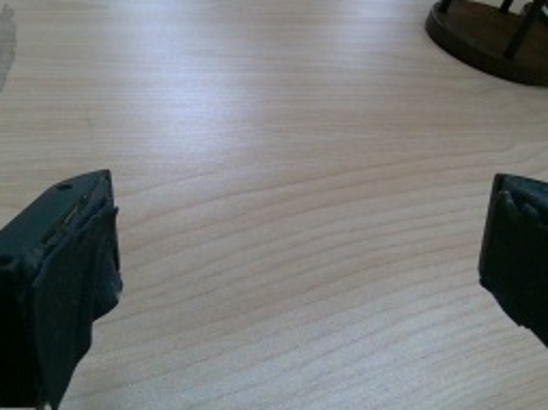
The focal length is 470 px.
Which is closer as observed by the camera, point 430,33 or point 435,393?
point 435,393

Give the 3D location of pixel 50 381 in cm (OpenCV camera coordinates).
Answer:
(-3.4, 2.7, 7.0)

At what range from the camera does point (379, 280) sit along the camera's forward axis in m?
0.161

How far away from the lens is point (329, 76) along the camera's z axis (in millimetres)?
258

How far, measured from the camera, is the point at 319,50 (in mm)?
279

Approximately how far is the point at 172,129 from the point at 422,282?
0.377ft

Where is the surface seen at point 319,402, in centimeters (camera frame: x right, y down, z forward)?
(1.2, 5.3, 12.6)

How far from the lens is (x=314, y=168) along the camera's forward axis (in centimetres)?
19.8

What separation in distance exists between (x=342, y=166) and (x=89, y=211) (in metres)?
0.137

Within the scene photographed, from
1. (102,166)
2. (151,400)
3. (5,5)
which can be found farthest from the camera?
(5,5)

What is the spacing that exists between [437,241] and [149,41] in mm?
175

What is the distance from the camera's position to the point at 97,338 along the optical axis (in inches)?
4.91

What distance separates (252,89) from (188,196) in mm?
85

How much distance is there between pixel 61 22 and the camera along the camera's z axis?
0.788 feet

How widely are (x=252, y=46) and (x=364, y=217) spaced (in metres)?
0.136

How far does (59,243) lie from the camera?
0.070 m

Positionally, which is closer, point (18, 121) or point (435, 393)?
point (435, 393)

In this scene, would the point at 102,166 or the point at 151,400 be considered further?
the point at 102,166

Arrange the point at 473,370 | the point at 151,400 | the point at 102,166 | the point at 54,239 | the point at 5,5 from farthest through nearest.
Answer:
the point at 5,5 → the point at 102,166 → the point at 473,370 → the point at 151,400 → the point at 54,239

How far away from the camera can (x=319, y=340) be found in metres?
0.140

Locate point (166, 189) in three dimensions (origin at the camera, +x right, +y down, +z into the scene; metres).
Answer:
(-0.039, -0.006, 0.170)

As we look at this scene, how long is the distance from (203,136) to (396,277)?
0.316 feet

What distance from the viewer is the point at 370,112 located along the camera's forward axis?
0.787 feet
